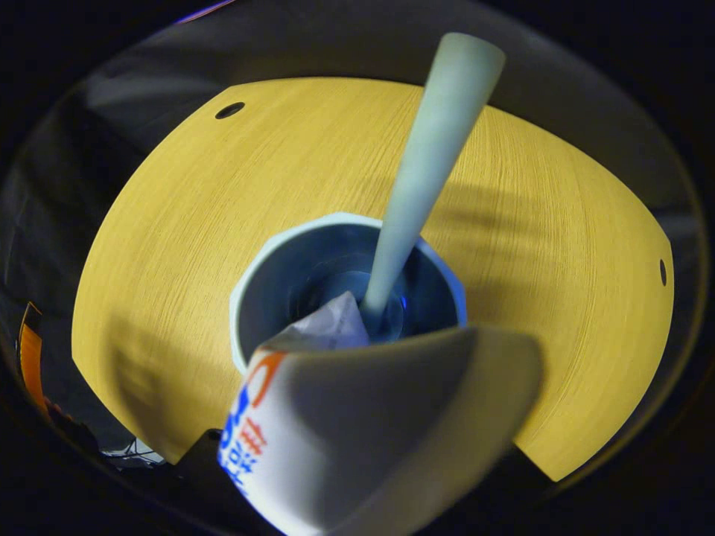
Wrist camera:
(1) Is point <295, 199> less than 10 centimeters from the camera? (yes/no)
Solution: No.
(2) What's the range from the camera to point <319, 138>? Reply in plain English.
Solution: Somewhere near 23.3 centimeters.
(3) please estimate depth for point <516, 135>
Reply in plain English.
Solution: It's roughly 23.0 centimeters from the lens.
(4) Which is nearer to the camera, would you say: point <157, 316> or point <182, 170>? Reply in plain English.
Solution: Point <157, 316> is in front.
